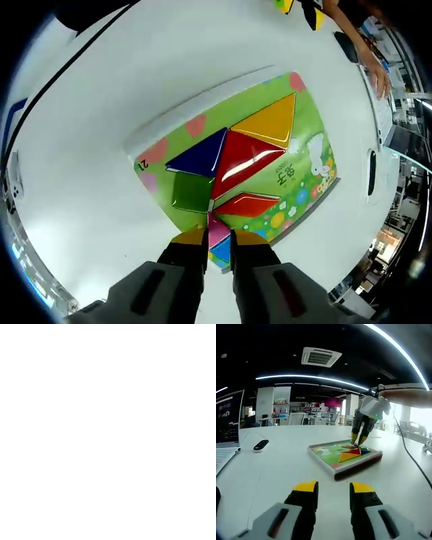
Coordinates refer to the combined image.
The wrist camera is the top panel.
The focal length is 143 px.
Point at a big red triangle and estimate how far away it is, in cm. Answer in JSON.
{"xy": [240, 158], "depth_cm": 12.6}
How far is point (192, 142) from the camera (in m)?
0.117
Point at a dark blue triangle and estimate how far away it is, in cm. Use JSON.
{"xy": [201, 153], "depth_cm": 11.9}
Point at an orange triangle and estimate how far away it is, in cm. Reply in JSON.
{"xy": [271, 123], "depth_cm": 12.8}
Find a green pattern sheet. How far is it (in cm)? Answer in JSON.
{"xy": [297, 177], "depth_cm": 14.3}
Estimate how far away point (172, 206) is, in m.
0.121
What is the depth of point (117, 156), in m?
0.130
